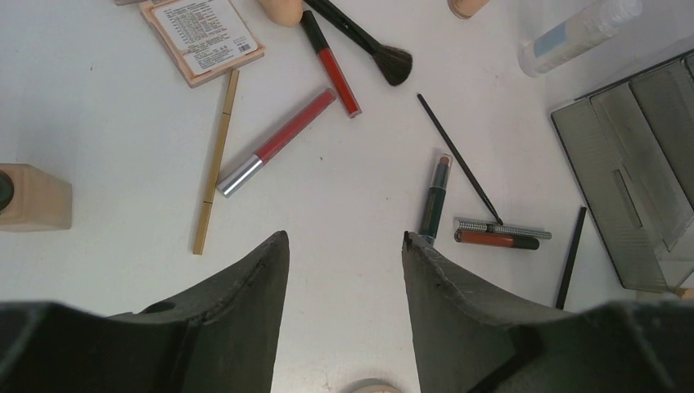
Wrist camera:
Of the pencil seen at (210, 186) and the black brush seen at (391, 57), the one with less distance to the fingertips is the pencil.
